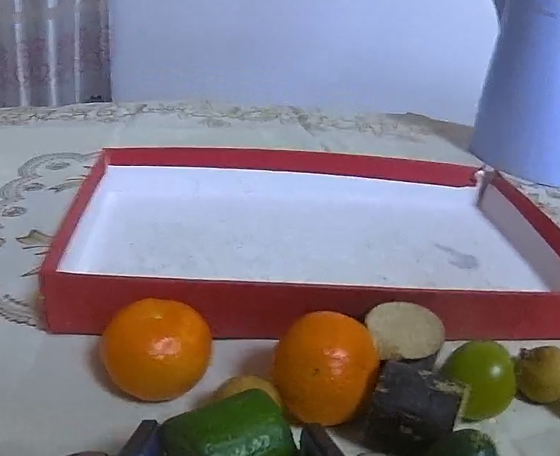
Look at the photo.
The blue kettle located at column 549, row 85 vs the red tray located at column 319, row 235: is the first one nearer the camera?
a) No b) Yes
a
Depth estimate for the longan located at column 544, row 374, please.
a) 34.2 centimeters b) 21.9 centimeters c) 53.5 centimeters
b
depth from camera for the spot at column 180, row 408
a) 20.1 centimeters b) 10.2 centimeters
a
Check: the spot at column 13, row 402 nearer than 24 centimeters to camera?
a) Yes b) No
a
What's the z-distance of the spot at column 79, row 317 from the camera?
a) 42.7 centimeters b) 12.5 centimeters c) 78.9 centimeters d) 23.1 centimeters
d
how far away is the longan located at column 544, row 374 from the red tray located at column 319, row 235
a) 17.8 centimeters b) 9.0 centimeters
a
